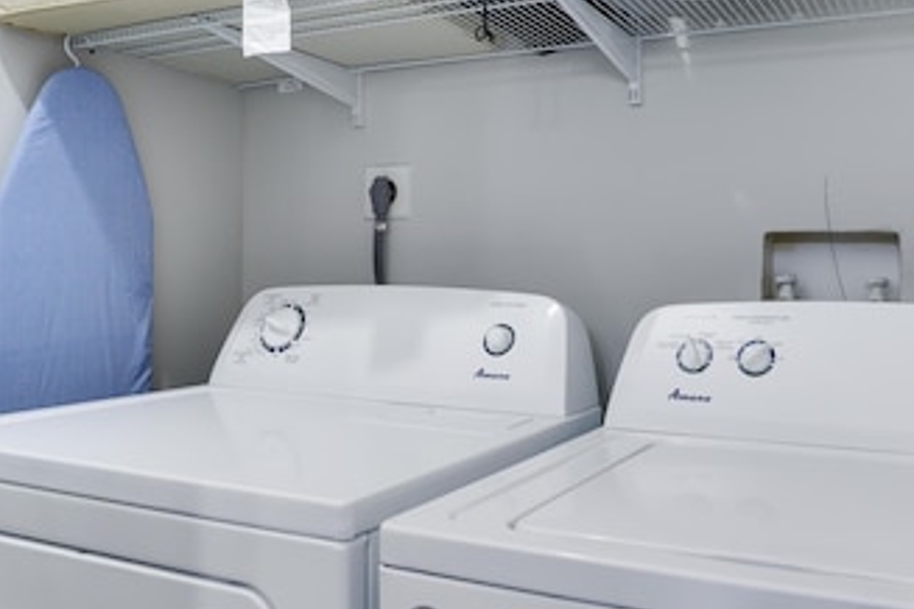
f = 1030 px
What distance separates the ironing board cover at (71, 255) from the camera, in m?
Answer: The depth is 1.422 m.
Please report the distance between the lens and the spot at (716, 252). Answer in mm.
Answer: It's 1392 mm away.
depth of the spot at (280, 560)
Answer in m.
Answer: Roughly 0.827 m from the viewpoint.
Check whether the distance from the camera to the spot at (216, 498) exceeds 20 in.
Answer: Yes.
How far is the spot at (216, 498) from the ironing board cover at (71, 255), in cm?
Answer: roughly 72.7 cm
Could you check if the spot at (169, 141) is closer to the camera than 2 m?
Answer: Yes.
